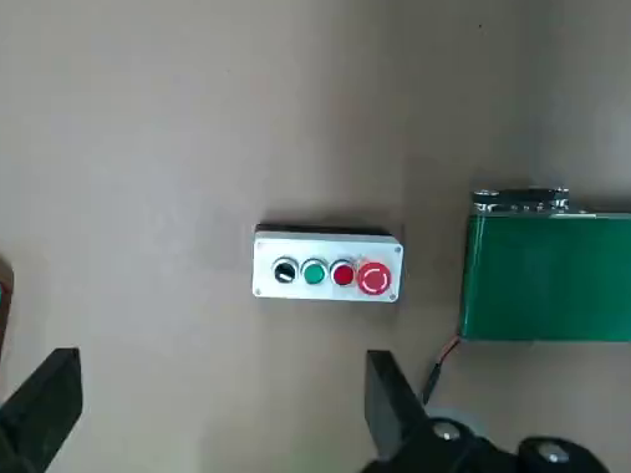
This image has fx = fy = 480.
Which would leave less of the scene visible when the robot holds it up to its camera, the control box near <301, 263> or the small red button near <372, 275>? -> the control box
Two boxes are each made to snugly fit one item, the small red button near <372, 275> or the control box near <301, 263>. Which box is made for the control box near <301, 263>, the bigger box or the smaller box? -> the bigger box
